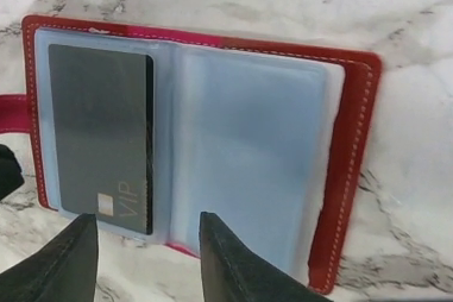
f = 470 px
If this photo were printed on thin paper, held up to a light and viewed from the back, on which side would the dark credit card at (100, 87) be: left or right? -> Right
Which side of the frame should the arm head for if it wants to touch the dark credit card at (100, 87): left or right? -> Left
